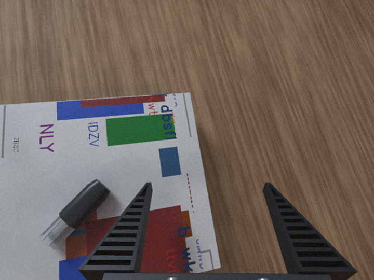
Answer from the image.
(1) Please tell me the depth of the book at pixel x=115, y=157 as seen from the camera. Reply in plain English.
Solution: The distance from the camera to the book at pixel x=115, y=157 is 15.1 cm.
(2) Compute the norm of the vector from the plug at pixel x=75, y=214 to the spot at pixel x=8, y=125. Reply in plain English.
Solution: Measured in 3D, the distance from the plug at pixel x=75, y=214 to the spot at pixel x=8, y=125 is 8.0 cm.
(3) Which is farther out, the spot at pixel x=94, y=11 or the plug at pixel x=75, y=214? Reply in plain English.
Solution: Looking at the spot at pixel x=94, y=11 and the plug at pixel x=75, y=214, the one further back is the spot at pixel x=94, y=11.
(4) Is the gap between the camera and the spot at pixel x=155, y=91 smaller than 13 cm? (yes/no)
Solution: No
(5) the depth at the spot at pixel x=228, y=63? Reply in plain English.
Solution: Measured from the camera, the spot at pixel x=228, y=63 is 23.3 cm away.
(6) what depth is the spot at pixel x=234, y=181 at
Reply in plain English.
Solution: In this image, the depth of the spot at pixel x=234, y=181 is roughly 19.9 cm.
